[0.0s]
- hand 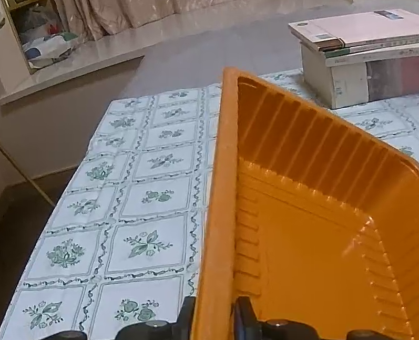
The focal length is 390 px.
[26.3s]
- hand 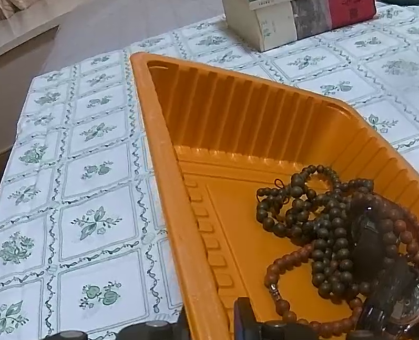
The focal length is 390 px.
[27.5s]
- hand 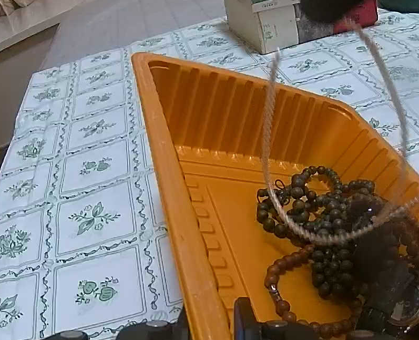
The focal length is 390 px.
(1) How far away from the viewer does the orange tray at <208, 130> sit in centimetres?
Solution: 30.3
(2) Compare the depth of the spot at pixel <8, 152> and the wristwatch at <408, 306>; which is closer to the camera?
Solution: wristwatch at <408, 306>
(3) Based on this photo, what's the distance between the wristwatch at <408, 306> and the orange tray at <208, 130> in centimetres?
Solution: 19.1
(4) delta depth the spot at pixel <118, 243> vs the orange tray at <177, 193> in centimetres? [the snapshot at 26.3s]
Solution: 18.6
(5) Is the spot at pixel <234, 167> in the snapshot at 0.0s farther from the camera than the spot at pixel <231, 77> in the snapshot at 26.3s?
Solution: No
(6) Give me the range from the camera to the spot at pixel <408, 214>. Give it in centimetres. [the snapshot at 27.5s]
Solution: 23.4
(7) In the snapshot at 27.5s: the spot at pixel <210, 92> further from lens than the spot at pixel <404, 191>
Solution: Yes
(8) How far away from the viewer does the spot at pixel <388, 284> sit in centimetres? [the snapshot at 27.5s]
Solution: 19.3
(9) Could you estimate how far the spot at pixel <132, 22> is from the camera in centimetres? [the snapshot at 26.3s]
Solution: 82.0
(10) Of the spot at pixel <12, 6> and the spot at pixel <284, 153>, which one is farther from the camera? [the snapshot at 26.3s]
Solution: spot at pixel <12, 6>
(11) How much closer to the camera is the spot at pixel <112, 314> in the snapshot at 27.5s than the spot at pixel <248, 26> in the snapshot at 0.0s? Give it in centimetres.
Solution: 90.2
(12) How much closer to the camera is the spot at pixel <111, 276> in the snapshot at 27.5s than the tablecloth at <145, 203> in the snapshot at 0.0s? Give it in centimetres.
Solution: 14.4
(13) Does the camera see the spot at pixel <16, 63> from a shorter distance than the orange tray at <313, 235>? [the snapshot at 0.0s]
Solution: No
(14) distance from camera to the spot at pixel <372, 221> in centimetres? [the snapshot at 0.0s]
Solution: 32.5
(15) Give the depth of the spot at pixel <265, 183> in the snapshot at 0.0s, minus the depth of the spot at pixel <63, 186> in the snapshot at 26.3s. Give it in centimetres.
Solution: -11.4
